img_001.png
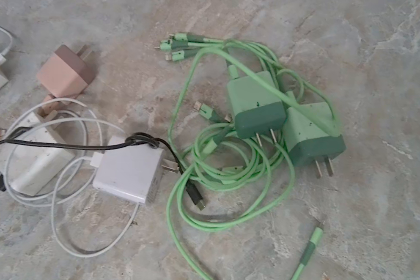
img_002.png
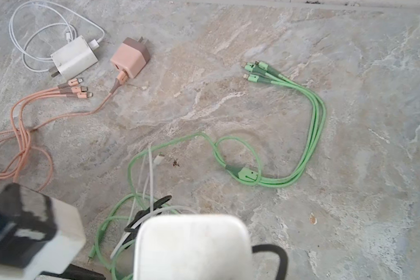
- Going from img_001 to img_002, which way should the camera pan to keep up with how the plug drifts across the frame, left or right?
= left
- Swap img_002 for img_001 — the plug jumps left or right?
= right
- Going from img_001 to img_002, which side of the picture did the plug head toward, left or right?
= left
